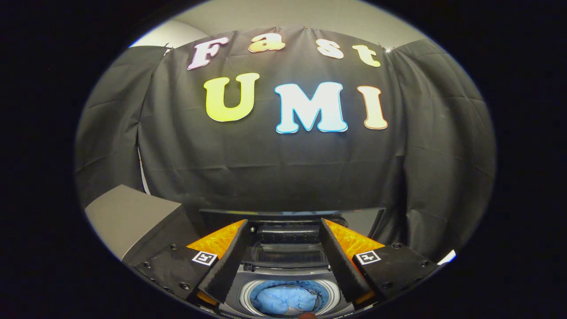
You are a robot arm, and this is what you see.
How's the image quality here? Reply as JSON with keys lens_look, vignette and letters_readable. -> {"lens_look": "fisheye", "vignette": "black border around a rounded view", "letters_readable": true}
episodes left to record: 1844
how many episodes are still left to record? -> There are 1844 episodes left to record.
what is distance between the point at (x=244, y=95) and the small square black-and-white marker at (x=204, y=258)
Measure in cm. Just the number. -> 78.4
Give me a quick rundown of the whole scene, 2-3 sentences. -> A fisheye view looks past a black gripper with orange wedge-shaped parts on its two fingers, each side carrying a small black-and-white square tag. Behind it hangs a dark curtain with colorful letters reading "Fast UMI". Between the fingers at the bottom is a round opening with something blue inside, and a grey boxy object sits on the left.
Along the viewing direction, how far away is the point at (x=244, y=95), in cm? Just the number. -> 65.0
Need depth of the small square black-and-white marker at (x=204, y=258) from the camera. Measure in cm. Just the number. -> 6.0
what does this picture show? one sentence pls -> A wide-angle gripper camera view of two black and orange fingers in front of a black curtain with colorful letters spelling "Fast UMI".
